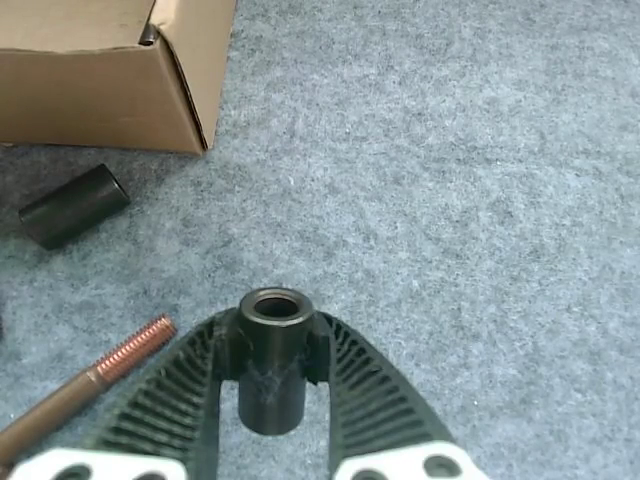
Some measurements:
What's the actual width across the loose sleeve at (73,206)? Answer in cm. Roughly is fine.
Around 2 centimeters, I'd say.
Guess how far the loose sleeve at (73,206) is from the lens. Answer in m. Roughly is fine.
Close to 0.16 meters.
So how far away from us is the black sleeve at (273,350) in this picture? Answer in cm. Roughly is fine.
11 centimeters from the camera.
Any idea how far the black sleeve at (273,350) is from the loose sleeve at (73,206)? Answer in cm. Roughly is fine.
Around 10 centimeters.
